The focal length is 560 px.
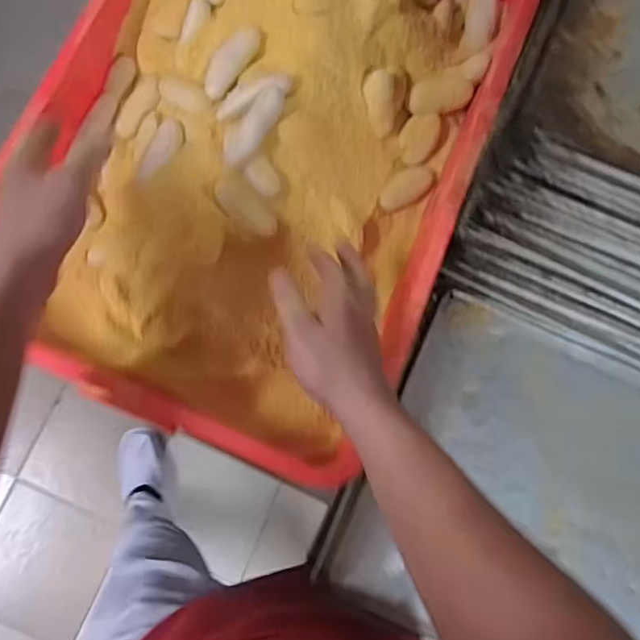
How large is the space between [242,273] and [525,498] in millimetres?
363

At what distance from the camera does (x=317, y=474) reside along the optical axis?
50.3cm

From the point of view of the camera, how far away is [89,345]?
52.6cm

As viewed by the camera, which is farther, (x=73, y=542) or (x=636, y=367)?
(x=73, y=542)

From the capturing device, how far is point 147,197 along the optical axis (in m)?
0.559

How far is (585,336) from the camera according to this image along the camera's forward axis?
63.8 centimetres

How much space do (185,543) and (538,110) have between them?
0.695 meters

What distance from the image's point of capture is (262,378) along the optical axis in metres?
0.547

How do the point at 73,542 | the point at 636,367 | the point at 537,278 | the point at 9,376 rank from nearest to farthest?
the point at 9,376, the point at 537,278, the point at 636,367, the point at 73,542

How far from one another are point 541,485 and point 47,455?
1.201 m

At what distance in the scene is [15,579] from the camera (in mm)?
1249

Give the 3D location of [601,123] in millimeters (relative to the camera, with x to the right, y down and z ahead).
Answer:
(188, -134, 431)

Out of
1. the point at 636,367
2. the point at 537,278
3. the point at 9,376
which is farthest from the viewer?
the point at 636,367

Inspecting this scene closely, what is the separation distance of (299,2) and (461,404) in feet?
1.412

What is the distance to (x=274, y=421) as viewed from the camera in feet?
1.786

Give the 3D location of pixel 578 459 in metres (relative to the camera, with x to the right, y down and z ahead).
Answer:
(0.256, 0.144, 0.612)

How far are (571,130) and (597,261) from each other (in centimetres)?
13.3

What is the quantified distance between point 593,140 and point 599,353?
0.286 meters

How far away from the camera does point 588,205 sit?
454 millimetres

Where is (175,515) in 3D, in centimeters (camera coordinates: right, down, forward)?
(-35.5, 47.1, 128.6)

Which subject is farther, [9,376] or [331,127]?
[331,127]

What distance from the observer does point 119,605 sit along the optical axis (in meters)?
0.581

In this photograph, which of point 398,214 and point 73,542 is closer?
point 398,214
